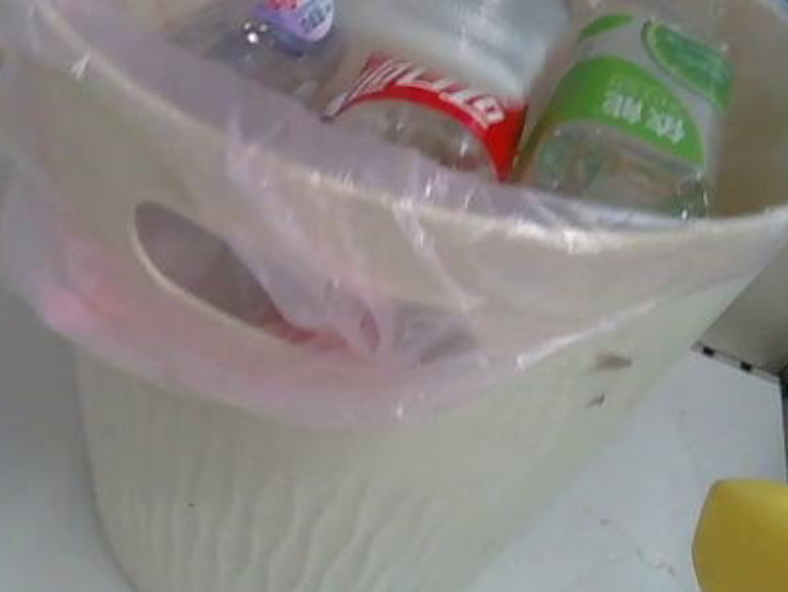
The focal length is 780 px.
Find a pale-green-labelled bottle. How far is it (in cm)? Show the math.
Position in the image: (631, 109)
Edge pixels: (549, 92), (720, 126)
Size in the image = sqrt((720 - 549)^2 + (126 - 92)^2) = 174 px
Physical size ≈ 5.4 cm
Distance from the camera = focal length * physical size / size in the image = 780 * 5.4 / 174 = 24.2 cm
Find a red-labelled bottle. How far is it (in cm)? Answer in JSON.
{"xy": [423, 101], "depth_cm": 23.4}
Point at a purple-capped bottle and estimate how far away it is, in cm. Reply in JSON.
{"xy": [295, 8], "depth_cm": 28.0}
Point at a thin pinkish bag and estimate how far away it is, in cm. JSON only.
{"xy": [160, 160], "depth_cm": 16.9}
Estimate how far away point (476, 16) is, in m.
0.23
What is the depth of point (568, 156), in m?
0.24
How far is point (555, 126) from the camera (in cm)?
24.5
